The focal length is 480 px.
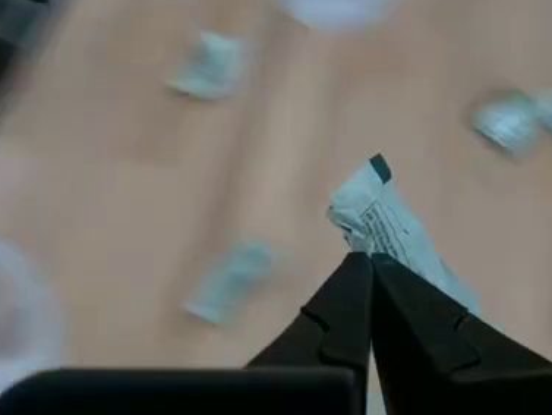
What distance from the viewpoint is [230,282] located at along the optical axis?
27.1 cm

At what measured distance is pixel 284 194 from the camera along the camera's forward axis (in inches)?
11.67

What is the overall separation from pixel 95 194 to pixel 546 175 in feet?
0.937

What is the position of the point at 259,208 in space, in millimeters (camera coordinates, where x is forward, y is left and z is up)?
(293, 9, -1)

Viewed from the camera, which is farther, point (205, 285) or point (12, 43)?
point (12, 43)

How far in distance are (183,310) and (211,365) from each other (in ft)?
0.112

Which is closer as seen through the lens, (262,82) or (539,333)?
(539,333)

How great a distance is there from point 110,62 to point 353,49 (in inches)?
6.98

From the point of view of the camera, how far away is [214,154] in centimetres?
31.2

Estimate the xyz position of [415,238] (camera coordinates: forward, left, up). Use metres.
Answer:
(0.123, -0.037, -0.008)

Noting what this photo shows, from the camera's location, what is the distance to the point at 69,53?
1.177 feet

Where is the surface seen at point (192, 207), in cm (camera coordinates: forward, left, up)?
(29.7, 5.0, 0.0)

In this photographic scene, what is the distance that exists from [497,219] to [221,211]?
168 mm

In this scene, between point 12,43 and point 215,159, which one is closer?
point 215,159

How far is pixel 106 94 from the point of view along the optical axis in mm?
339

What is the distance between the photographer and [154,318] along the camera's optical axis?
0.880ft

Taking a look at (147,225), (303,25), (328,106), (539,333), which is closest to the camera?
(539,333)

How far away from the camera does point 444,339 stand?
65 mm

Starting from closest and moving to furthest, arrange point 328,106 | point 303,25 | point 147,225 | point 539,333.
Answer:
point 539,333 → point 147,225 → point 328,106 → point 303,25

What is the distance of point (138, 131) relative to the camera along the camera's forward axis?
324 mm

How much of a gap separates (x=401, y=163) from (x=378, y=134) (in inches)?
1.04

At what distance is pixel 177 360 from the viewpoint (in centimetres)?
25.8

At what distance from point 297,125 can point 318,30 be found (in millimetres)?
89
